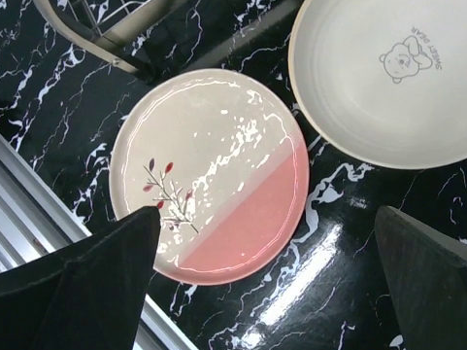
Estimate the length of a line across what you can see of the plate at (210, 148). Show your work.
Real size ≈ 20.6 cm
Edge pixels: (151, 92), (272, 258)
Size in pixels = √((272 - 151)² + (258 - 92)²) = 205 px
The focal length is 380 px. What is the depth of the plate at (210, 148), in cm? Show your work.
Depth = focal length × real size / size in pixels = 380 × 20.6 / 205 = 38.2 cm
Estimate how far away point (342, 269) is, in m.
0.343
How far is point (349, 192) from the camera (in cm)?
34.7
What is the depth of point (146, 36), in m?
0.415
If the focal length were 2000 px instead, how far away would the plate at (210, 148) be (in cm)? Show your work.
Depth = focal length × real size / size in pixels = 2000 × 20.6 / 205 = 201.0 cm
